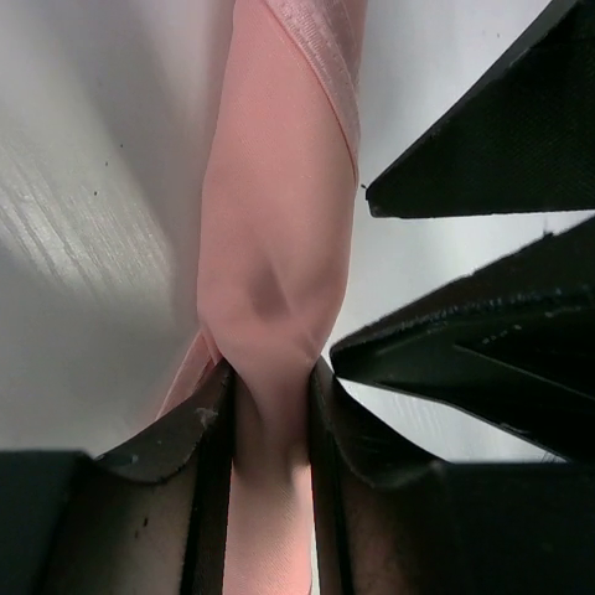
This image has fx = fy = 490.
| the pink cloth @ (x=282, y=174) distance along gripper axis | 0.02 m. |
